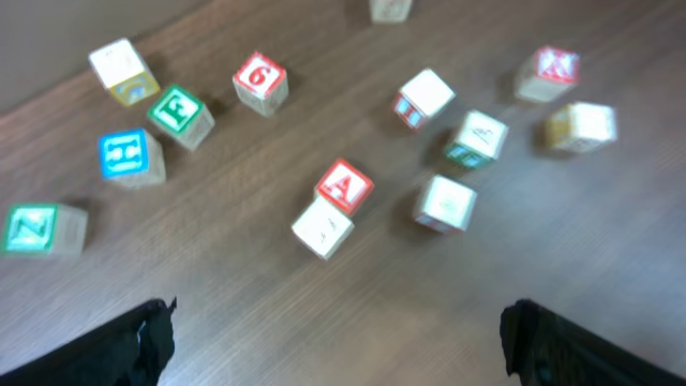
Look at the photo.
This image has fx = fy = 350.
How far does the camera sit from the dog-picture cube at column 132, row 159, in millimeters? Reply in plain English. The range from the camera to the dog-picture cube at column 132, row 159 is 234mm.
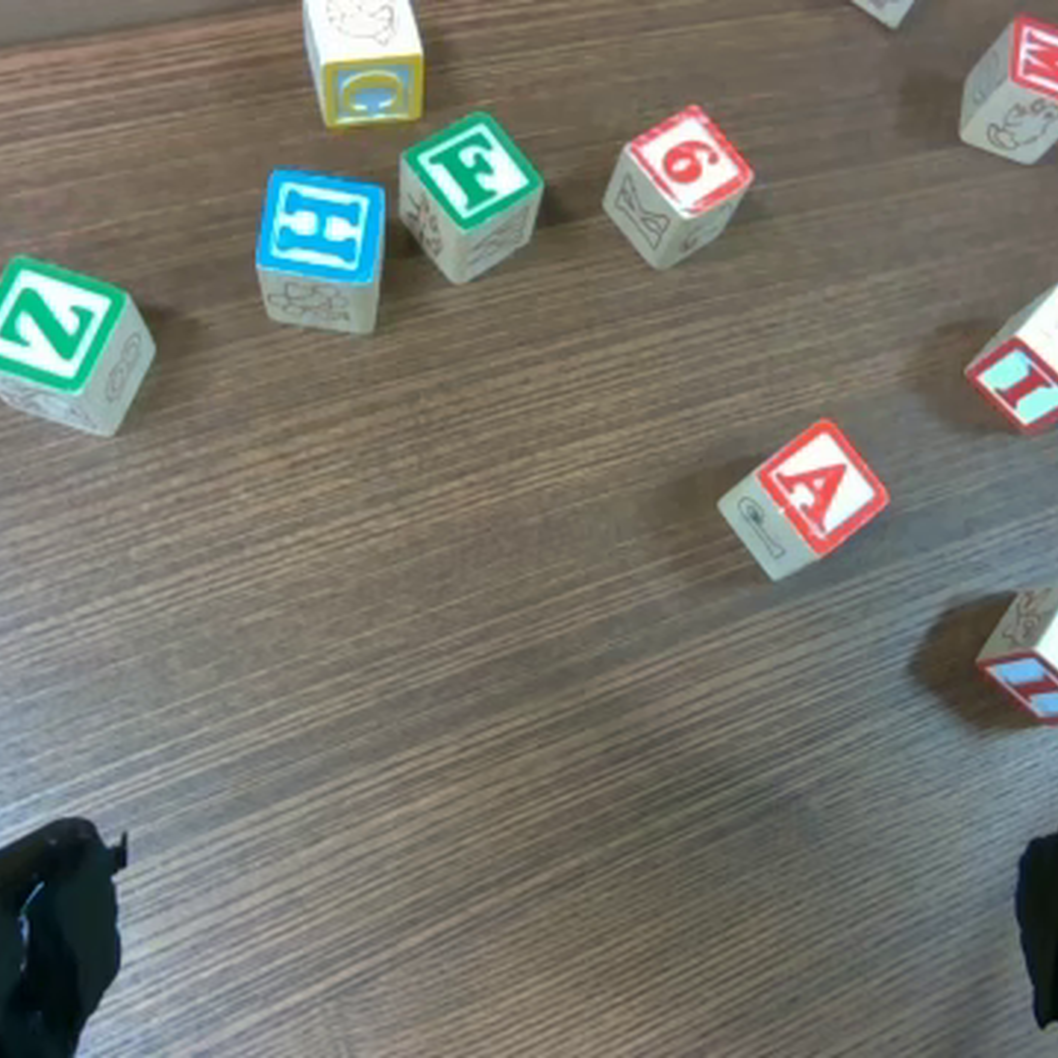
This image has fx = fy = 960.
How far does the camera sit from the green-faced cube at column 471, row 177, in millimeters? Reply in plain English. The range from the camera to the green-faced cube at column 471, row 177 is 265mm.
